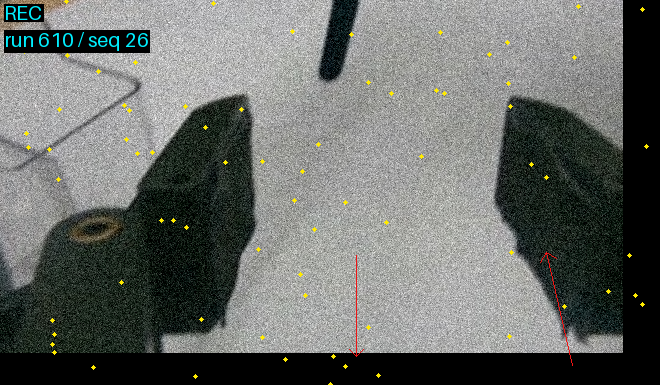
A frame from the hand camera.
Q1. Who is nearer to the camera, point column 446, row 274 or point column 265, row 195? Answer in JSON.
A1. {"value": "point column 446, row 274"}

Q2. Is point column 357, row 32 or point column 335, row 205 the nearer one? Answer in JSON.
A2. {"value": "point column 335, row 205"}

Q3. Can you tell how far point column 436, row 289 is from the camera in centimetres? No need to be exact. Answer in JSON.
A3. {"value_cm": 23}

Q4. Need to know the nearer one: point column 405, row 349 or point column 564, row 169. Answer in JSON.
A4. {"value": "point column 564, row 169"}

